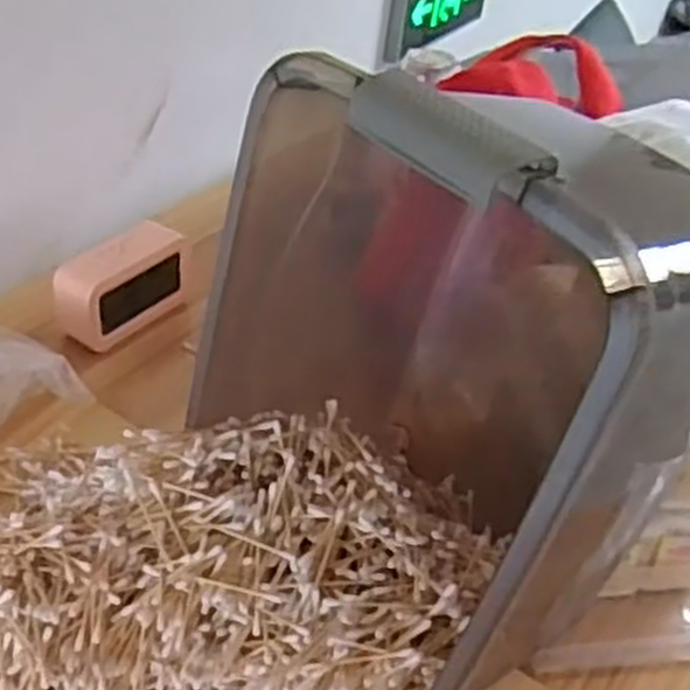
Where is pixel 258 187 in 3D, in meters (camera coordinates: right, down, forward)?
(-0.049, -0.085, 0.523)

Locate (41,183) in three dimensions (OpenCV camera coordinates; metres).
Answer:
(-0.318, -0.165, 0.965)

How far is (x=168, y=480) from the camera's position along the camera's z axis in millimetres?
568

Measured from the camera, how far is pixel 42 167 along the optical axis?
0.96 meters

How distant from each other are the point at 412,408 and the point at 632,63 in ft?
1.47

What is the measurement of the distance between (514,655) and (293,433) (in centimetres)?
21.0

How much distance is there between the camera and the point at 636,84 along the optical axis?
100.9 cm

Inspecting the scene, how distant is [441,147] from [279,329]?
225 millimetres

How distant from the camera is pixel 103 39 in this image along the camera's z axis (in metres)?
1.01

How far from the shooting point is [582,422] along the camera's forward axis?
0.38 m

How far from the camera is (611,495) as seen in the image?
586 millimetres

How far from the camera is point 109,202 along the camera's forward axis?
1081 mm

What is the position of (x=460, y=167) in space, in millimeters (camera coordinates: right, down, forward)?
(47, -72, 402)

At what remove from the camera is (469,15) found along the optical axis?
1.81m

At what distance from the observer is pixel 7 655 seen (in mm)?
514
